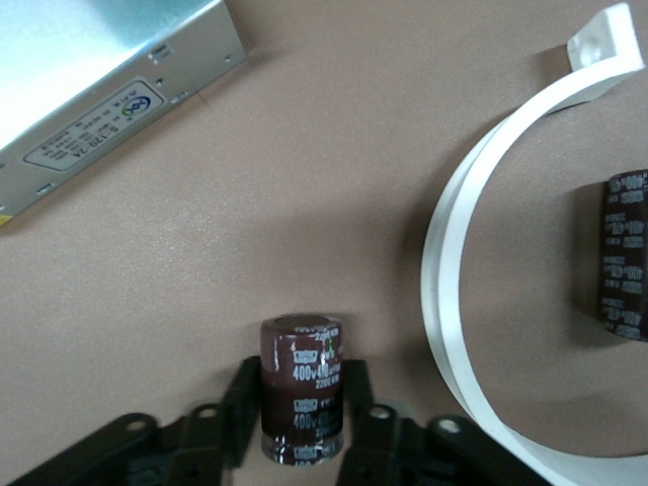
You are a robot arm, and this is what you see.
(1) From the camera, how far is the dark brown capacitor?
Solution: ~12.9 cm
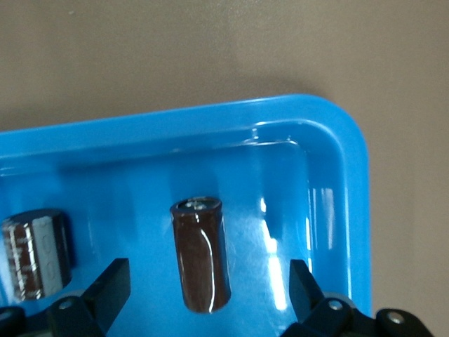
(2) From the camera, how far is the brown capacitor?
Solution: ~14.8 cm
